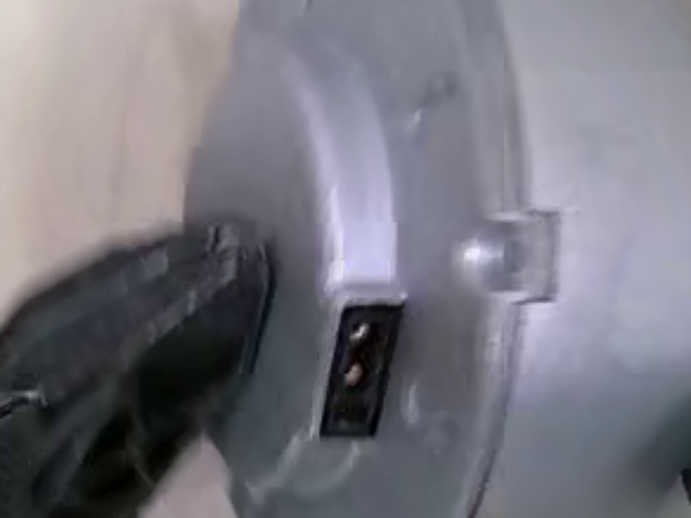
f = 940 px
Question: Which is the far one, the spot at pixel (x=602, y=69) or the spot at pixel (x=287, y=372)?
Answer: The spot at pixel (x=287, y=372)

Question: Please tell me whether the spot at pixel (x=261, y=348) or the grey round motor housing at (x=597, y=169) is farther from the camera.
Answer: The spot at pixel (x=261, y=348)

Question: Could you check which is nearer to the camera, the spot at pixel (x=509, y=218) or the spot at pixel (x=386, y=98)?
Answer: The spot at pixel (x=509, y=218)

